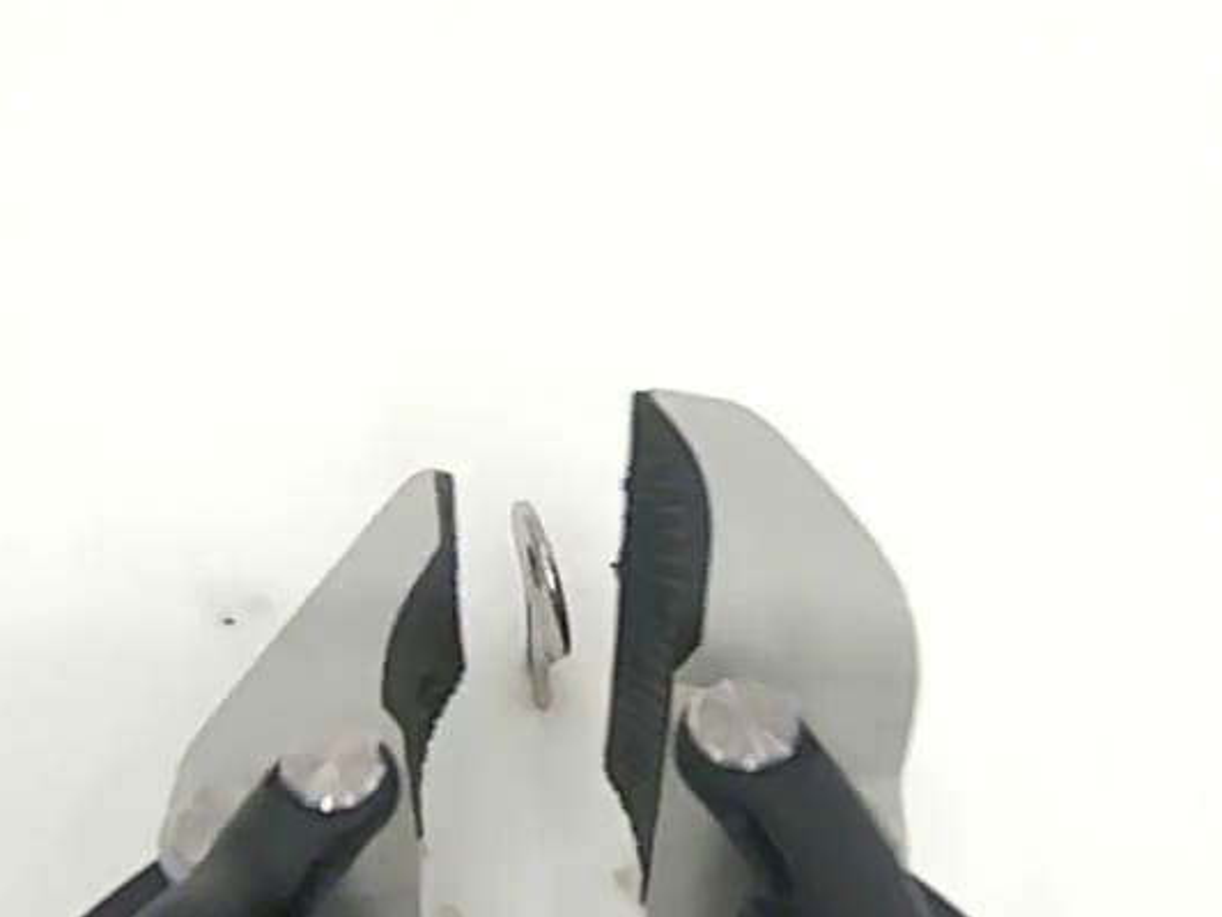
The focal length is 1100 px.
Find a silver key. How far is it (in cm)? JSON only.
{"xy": [540, 598], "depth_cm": 14.4}
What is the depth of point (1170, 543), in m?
0.156
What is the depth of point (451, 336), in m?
0.151
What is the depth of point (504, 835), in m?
0.143
